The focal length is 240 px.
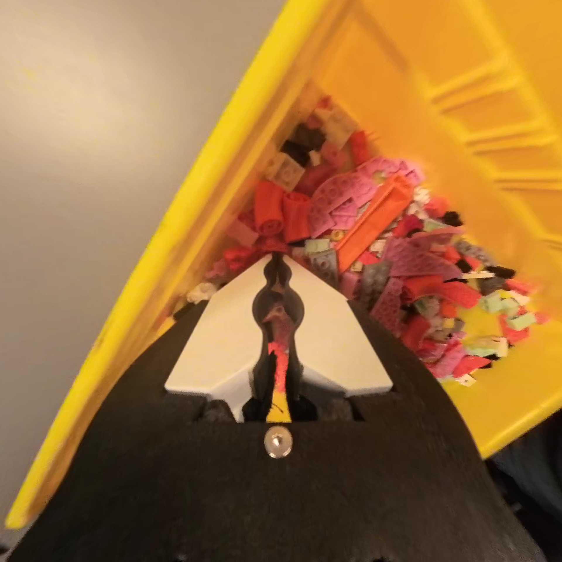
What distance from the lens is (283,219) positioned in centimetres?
14.0

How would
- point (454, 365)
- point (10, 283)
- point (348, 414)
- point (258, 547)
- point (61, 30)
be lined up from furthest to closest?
point (454, 365), point (10, 283), point (61, 30), point (348, 414), point (258, 547)

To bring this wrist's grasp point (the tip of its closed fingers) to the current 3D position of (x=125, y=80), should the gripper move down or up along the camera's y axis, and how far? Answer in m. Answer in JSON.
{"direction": "up", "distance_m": 0.081}

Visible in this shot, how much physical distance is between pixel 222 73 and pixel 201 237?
10.1 centimetres

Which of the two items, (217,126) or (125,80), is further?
(125,80)

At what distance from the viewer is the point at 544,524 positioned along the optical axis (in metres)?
0.507

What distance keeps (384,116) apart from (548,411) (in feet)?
0.819

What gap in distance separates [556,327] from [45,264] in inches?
15.38

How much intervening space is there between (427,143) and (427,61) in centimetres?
4.0

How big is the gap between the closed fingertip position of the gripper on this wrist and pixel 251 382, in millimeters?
95

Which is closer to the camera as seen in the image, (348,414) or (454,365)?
(348,414)

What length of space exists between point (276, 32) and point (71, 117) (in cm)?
13.6

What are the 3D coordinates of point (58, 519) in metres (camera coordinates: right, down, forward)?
(-0.040, 0.043, 0.043)

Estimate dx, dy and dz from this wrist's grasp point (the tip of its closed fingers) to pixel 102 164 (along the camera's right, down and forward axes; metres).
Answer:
(-0.097, -0.048, -0.024)

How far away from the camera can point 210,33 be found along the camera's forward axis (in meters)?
0.111

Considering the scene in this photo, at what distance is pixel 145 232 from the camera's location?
146 mm

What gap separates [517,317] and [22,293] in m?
0.364

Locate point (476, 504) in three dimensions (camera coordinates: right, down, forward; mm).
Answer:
(37, 42, 44)

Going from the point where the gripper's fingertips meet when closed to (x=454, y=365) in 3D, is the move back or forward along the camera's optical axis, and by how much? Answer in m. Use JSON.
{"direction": "forward", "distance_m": 0.058}

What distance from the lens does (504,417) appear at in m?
0.196

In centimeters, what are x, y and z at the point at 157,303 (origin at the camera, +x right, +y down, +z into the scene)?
(-3.9, 0.7, 7.4)

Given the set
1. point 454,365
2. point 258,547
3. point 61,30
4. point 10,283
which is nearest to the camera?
point 258,547

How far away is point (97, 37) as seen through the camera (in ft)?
0.347

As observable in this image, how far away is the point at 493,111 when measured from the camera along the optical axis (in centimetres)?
7.9

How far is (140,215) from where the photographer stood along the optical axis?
14.2cm

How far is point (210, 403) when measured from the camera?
61 millimetres

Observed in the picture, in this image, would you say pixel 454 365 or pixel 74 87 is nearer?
pixel 74 87
